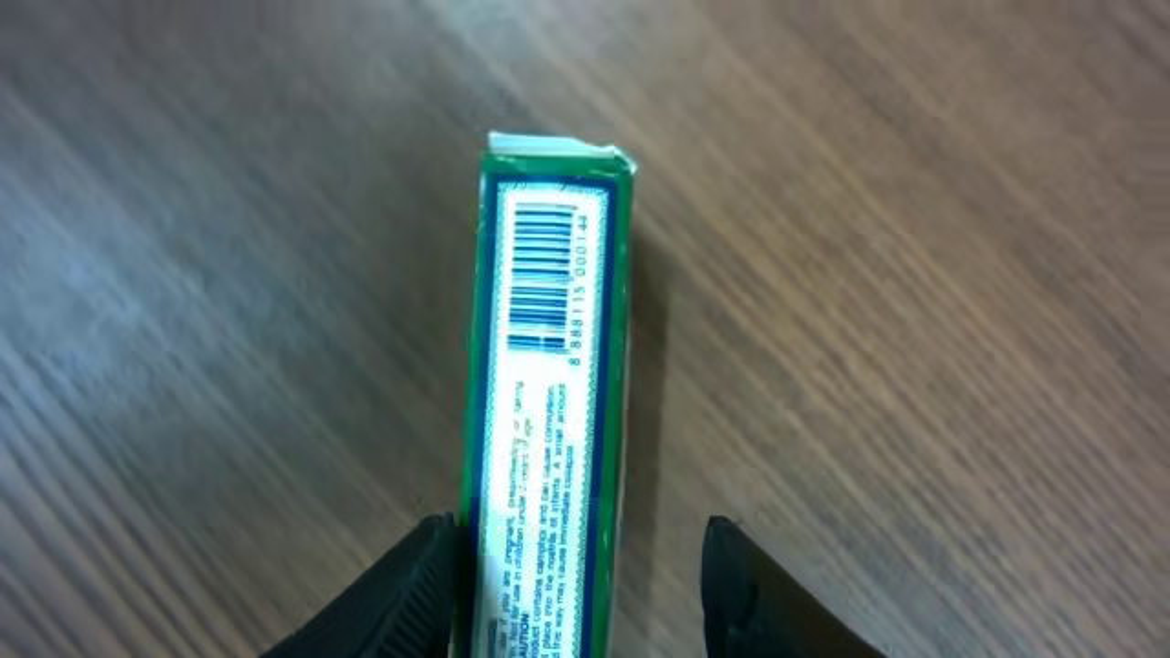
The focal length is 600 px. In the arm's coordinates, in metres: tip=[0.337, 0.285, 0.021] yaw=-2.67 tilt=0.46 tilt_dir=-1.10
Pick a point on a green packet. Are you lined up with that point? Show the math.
Green packet: at (551, 328)
Spot straight below the gripper: (578, 544)
Offset right in the picture ~ -0.004 m
Offset up in the picture ~ 0.034 m
Picture right, in the arm's axes = (cos(yaw), sin(yaw)) = (cos(-2.67), sin(-2.67)) = (-0.891, -0.454)
Picture up, in the arm's axes = (-sin(yaw), cos(yaw)) = (0.454, -0.891)
Move = offset right * picture right + offset up * picture up = -0.004 * (-0.891, -0.454) + 0.034 * (0.454, -0.891) = (0.019, -0.028) m
Goal = tip + move = (0.337, 0.285) + (0.019, -0.028) = (0.356, 0.257) m
Length of the move = sqrt(0.019**2 + (-0.028)**2) = 0.034 m
Lined up (within 0.02 m)? 0.034 >= 0.02, so no
